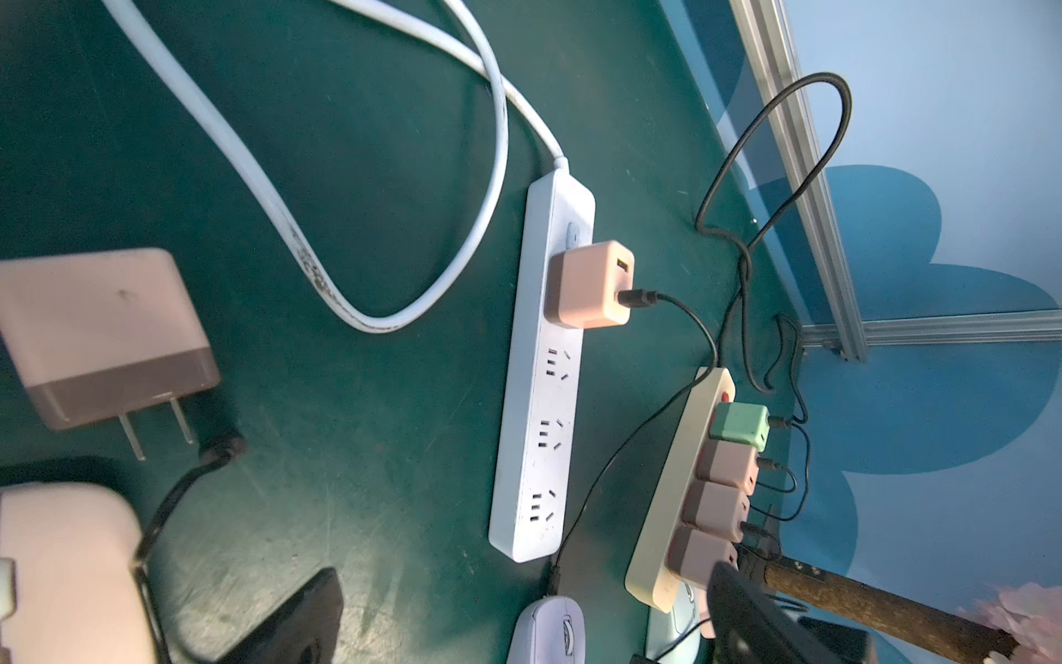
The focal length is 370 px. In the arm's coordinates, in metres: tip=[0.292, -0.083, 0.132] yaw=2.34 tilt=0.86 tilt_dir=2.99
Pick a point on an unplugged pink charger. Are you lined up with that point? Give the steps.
Unplugged pink charger: pixel (104, 339)
Spot straight below the gripper: (361, 473)
Offset right in the image: about -0.082 m
Offset up in the image: about 0.057 m
Image right, in the arm's axes = (cos(yaw), sin(yaw)) = (cos(2.34), sin(2.34)) = (-0.696, 0.718)
Image up, in the arm's axes = (-sin(yaw), cos(yaw)) = (-0.718, -0.696)
Move = offset right * image right + offset up * image up = -0.082 * (-0.696, 0.718) + 0.057 * (-0.718, -0.696) = (0.016, -0.099) m
Target = tip + move = (0.292, -0.083) + (0.016, -0.099) = (0.308, -0.182) m
Length of the move = sqrt(0.016^2 + (-0.099)^2) = 0.100 m
Lined up (within 0.02 m)? 0.100 >= 0.02, so no
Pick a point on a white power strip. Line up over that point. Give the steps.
White power strip: pixel (540, 430)
Spot straight below the gripper: (361, 473)
Offset right in the image: about 0.097 m
Offset up in the image: about 0.011 m
Image right, in the arm's axes = (cos(yaw), sin(yaw)) = (cos(2.34), sin(2.34)) = (-0.696, 0.718)
Image up, in the arm's axes = (-sin(yaw), cos(yaw)) = (-0.718, -0.696)
Move = offset right * image right + offset up * image up = 0.097 * (-0.696, 0.718) + 0.011 * (-0.718, -0.696) = (-0.075, 0.062) m
Target = tip + move = (0.292, -0.083) + (-0.075, 0.062) = (0.217, -0.021) m
Length of the move = sqrt((-0.075)^2 + 0.062^2) = 0.097 m
Lined up to begin with (within 0.02 m)? 0.097 >= 0.02, so no
